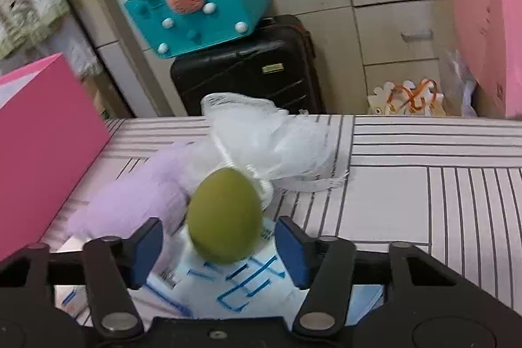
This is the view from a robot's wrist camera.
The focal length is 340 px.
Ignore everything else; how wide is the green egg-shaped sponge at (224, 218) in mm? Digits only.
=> 35
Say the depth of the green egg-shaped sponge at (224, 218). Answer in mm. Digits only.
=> 139
